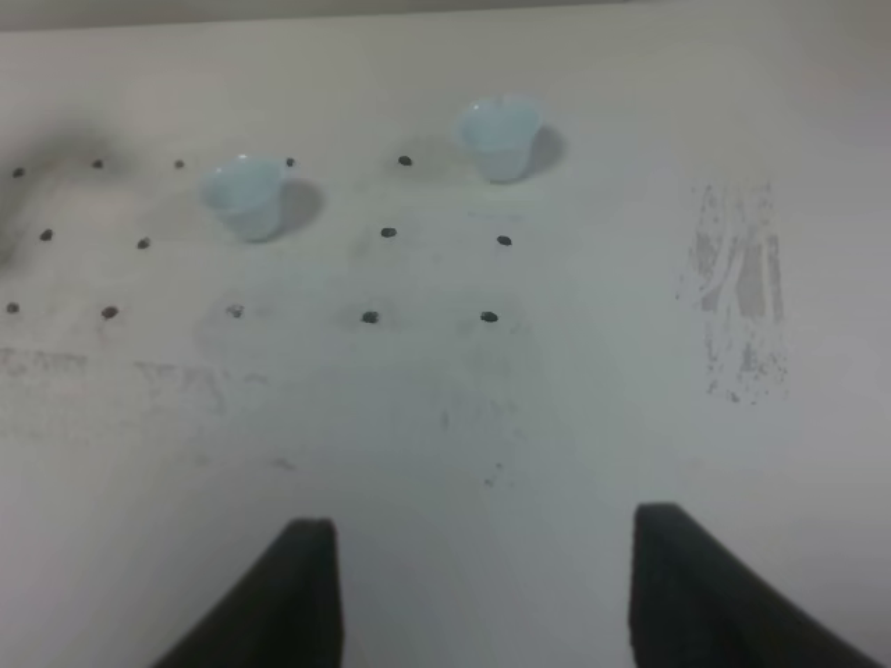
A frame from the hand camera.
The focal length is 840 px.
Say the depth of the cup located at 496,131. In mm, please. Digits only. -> 553
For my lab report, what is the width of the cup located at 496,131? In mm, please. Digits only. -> 49
